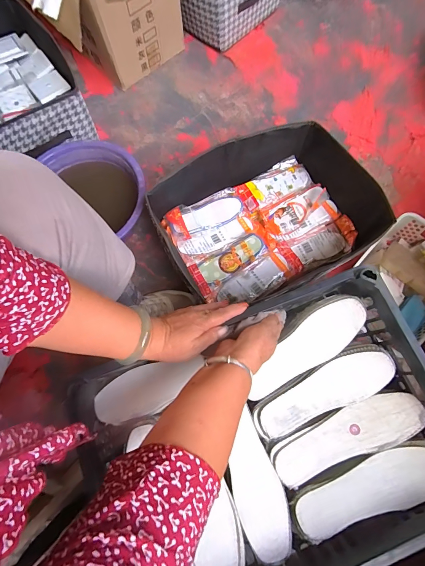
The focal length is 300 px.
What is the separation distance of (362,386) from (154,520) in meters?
0.36

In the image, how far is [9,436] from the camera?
0.24 metres

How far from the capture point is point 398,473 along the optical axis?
43.9cm

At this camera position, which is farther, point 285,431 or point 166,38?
point 166,38

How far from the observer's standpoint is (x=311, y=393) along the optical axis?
47.2 centimetres

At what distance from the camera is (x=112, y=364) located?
43.0 centimetres

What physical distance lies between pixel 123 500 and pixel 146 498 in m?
0.02

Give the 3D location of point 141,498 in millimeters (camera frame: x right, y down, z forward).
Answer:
(-56, 172, 242)

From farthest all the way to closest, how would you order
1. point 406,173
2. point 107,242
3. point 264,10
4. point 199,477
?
point 264,10
point 406,173
point 107,242
point 199,477

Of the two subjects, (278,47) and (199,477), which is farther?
(278,47)

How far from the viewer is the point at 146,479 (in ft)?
0.83

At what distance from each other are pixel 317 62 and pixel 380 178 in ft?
1.46

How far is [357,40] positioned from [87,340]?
1211 mm

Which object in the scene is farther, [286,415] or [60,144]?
[60,144]

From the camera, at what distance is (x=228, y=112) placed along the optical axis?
0.89 meters

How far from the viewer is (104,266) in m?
0.45

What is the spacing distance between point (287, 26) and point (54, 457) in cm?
126.3

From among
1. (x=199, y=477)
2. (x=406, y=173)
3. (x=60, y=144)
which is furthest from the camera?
(x=406, y=173)

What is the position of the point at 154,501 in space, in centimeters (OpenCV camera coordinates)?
(-4.7, 17.5, 24.3)

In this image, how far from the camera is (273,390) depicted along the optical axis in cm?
47.4

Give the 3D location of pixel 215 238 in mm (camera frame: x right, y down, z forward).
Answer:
(8, -103, 709)

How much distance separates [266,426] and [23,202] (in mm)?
426

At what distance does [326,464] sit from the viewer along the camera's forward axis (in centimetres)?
45.2
